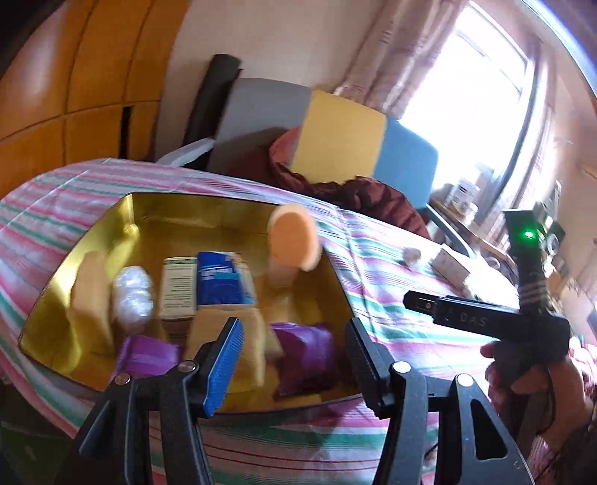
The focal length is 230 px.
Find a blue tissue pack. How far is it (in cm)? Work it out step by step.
Position in the image: (224, 278)
Opposite edges: (196, 279), (252, 279)
Span in the image = 252 - 196 = 56 px
Real span ≈ 5.3 cm
Distance = focal length * real span / span in the image = 230 * 5.3 / 56 = 21.8 cm
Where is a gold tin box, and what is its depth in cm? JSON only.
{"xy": [239, 215], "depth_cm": 32.3}
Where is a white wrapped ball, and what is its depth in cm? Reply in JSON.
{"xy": [133, 297], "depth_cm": 14.9}
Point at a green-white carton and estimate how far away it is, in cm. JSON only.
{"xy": [179, 289], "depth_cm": 17.7}
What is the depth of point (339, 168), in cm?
97.3
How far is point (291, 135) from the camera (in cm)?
84.5
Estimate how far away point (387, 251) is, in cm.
42.7
